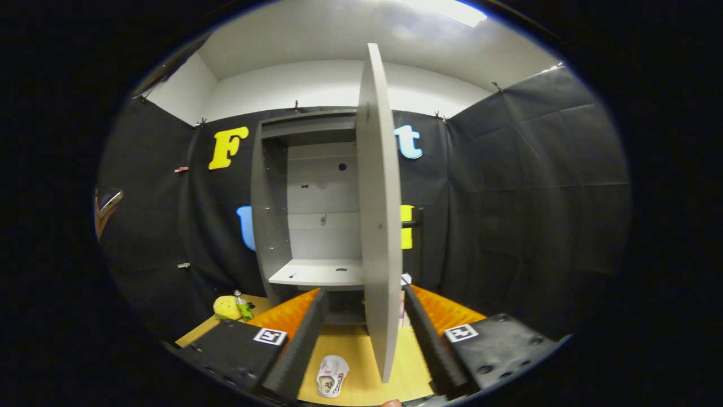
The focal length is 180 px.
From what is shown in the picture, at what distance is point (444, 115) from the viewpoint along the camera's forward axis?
1.156 m

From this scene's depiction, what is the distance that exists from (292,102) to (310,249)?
1.051 metres

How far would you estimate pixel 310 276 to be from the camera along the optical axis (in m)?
0.578

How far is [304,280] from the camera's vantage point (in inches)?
21.12

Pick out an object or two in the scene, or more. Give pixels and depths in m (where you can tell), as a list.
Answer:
- table (361, 350)
- white shoe (332, 376)
- green bottle (244, 306): 0.549 m
- shoe cabinet (308, 209): 0.801 m

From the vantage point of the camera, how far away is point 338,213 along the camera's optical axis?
31.85 inches

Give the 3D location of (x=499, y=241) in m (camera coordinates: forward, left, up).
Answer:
(0.754, -0.675, -0.176)

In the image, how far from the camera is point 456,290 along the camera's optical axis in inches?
39.73

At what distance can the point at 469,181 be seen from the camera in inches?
38.13

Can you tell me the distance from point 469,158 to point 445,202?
0.362 metres

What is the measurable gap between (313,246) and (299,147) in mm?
535

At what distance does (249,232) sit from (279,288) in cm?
39.9

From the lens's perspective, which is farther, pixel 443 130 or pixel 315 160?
pixel 443 130

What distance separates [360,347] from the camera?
51.1 cm

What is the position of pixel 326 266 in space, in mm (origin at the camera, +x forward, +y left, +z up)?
(692, 158, -252)

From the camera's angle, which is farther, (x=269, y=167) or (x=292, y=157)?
(x=292, y=157)

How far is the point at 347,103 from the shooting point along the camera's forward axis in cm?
101.1

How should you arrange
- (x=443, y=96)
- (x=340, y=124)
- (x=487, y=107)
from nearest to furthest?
(x=340, y=124) → (x=487, y=107) → (x=443, y=96)
